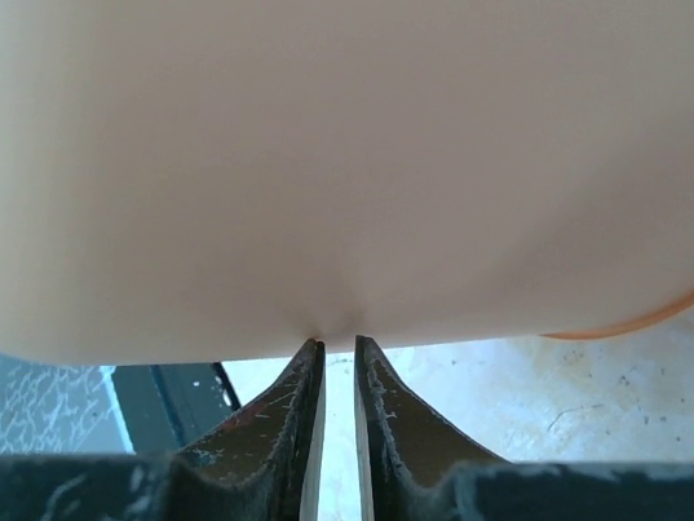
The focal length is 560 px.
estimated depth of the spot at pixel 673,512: 1.3 in
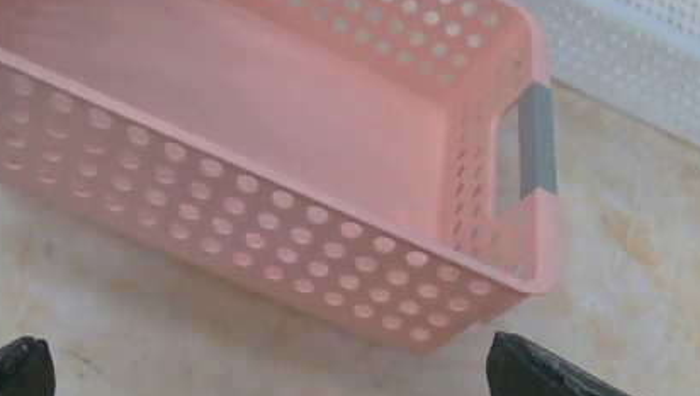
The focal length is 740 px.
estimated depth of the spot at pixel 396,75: 18.0 in
